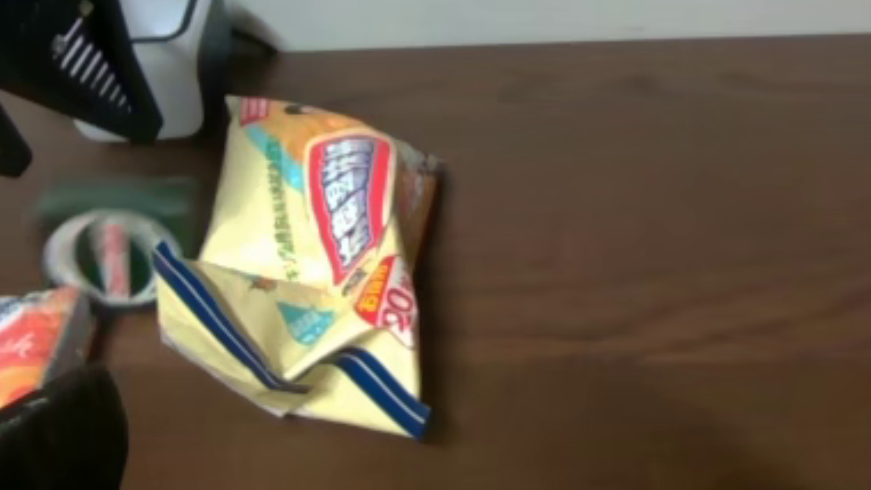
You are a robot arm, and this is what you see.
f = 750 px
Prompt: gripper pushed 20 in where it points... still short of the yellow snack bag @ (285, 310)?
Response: No

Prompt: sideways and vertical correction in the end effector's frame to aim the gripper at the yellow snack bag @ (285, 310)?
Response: The sideways and vertical offset from the gripper's axis to the yellow snack bag @ (285, 310) is 80 mm left and 100 mm down.

